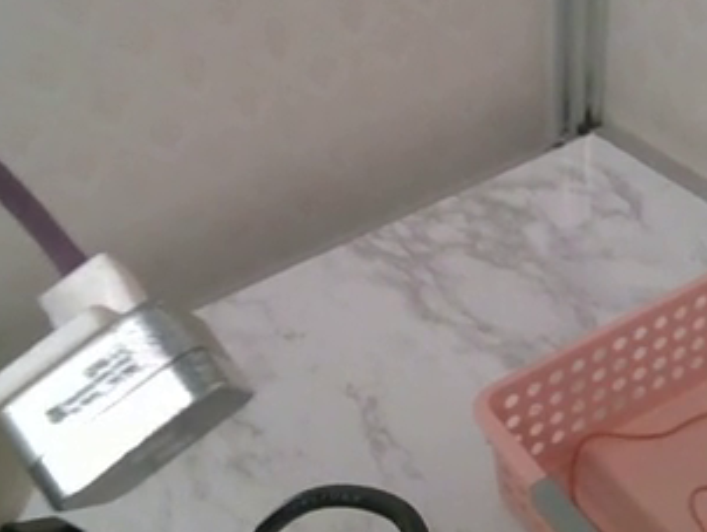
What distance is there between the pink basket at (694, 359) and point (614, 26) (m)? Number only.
0.362
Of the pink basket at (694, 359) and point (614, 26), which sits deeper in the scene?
point (614, 26)
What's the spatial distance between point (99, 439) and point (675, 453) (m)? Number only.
0.429
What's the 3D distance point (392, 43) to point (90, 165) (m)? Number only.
0.257
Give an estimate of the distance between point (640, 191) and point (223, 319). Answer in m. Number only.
0.348
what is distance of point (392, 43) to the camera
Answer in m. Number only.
0.751
